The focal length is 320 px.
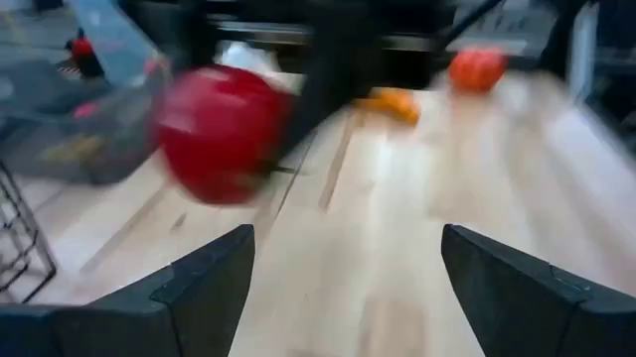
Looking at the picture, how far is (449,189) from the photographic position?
32.3cm

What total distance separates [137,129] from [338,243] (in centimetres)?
24.7

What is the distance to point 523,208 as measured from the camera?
301 mm

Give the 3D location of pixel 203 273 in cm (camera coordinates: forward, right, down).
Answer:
(7.1, -2.6, 2.0)

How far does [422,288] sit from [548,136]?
304mm

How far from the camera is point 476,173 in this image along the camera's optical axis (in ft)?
1.132

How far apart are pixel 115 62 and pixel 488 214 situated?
1.780ft

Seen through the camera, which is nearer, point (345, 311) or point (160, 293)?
point (160, 293)

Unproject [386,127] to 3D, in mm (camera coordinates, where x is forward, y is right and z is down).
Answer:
(423, 86, -71)

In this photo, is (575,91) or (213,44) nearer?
(213,44)

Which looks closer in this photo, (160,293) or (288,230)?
(160,293)

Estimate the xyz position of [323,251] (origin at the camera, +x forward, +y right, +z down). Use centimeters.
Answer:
(26.3, 0.2, 5.7)

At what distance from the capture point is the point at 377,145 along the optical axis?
1.278 ft

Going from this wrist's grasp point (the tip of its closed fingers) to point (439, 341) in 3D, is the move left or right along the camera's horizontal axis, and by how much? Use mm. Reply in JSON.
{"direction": "right", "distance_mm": 66}

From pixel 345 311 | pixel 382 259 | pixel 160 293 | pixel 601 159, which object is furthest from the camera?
pixel 601 159

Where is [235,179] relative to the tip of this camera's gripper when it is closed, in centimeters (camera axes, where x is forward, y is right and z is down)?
(2.3, -4.5, -2.0)

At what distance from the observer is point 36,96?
1.322 ft

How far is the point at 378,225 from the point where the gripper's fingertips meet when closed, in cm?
18.1

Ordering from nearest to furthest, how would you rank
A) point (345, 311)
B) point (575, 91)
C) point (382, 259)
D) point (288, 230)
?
point (345, 311) → point (382, 259) → point (288, 230) → point (575, 91)

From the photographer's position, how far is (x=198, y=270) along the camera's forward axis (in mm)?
72

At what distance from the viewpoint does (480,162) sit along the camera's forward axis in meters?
0.360

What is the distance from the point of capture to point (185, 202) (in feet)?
1.015

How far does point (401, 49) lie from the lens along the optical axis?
0.501 ft

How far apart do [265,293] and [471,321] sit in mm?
170

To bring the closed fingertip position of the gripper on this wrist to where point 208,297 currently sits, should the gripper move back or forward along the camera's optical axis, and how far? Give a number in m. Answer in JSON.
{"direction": "back", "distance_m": 0.037}

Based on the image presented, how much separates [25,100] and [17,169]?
117 millimetres

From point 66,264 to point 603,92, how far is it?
2.516ft
